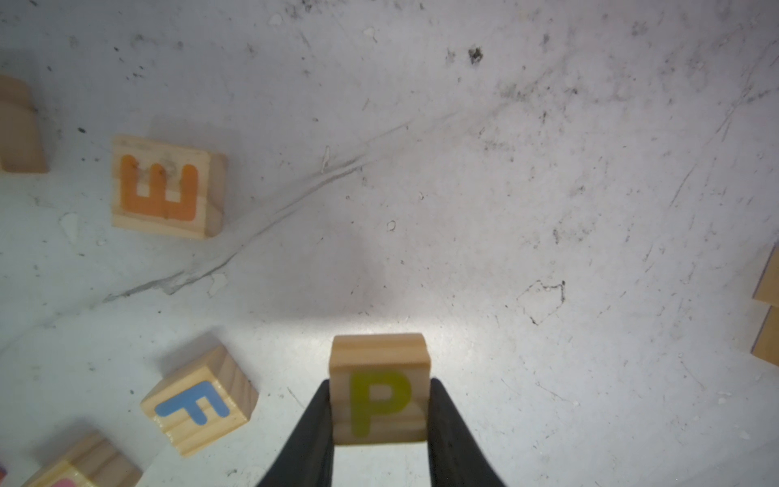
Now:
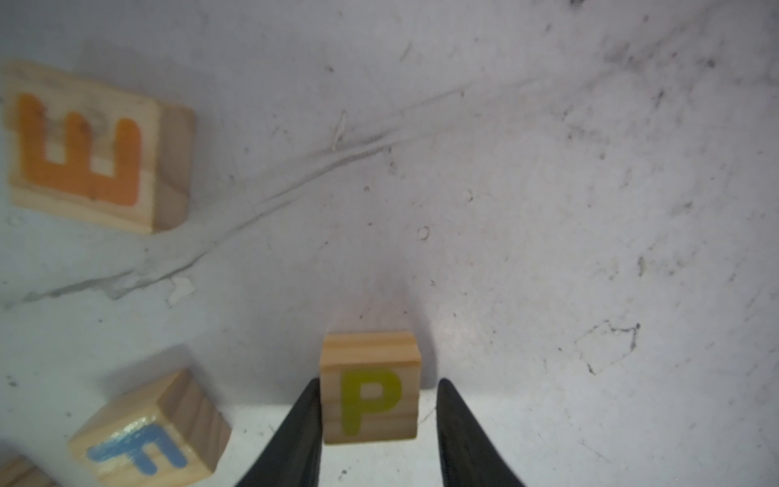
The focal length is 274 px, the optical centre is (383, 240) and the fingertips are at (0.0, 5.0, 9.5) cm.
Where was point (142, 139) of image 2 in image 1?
[198, 176]
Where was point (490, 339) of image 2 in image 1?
[451, 303]
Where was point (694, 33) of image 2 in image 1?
[559, 73]
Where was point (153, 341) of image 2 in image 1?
[198, 324]
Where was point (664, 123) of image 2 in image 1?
[551, 133]
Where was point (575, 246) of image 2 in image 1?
[504, 225]
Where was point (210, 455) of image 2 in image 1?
[245, 407]
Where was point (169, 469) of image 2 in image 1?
[216, 418]
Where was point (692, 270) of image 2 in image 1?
[595, 235]
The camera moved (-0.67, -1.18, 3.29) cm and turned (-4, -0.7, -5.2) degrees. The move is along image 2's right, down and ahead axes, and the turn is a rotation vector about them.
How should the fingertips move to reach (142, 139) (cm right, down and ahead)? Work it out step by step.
Same point in image 1: (198, 176)
Lens distortion: small
Without the rotation = (198, 176) rotated by (4, 0.7, 5.2) degrees = (206, 139)
Disparity in x = 206 - 142 = 64 px
Pixels from centre = 206 - 383 = -177 px
Depth = (focal length * move right - pixels from centre * move ahead) / disparity = (274 * (-0.67) - (-177) * 3.29) / 64 = (-183.58 - (-582.33)) / 64 = 398.75 / 64 = 6.2 cm
Right of the camera = (x - centre x) * depth / focal length = (142 - 383) * 6.2 / 274 = -5.5 cm
Down from the camera = (y - centre y) * depth / focal length = (139 - 240) * 6.2 / 274 = -2.3 cm
From the fingertips = (right, down, depth) - fingertips = (-5.5, -2.3, 6.2) - (0.0, 5.0, 9.5) = (-5.5, -7.3, -3.3) cm
Would closing now pinch that exact spot? no
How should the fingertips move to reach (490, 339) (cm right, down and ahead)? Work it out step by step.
Same point in image 1: (451, 303)
Lens distortion: small
Without the rotation = (451, 303) rotated by (4, 0.7, 5.2) degrees = (448, 289)
Disparity in y = 289 - 339 = -50 px
Pixels from centre = 289 - 240 = 49 px
Depth = (focal length * move down - pixels from centre * move ahead) / disparity = (274 * (-1.18) - 49 * 3.29) / (-50) = (-323.32 - 161.21) / (-50) = -484.53 / (-50) = 9.7 cm
Right of the camera ~ 3.8 cm
Down from the camera ~ 3.3 cm
From the fingertips = (right, down, depth) - fingertips = (3.8, 3.3, 9.7) - (0.0, 5.0, 9.5) = (3.8, -1.7, 0.2) cm
Would closing now pinch that exact spot? maybe
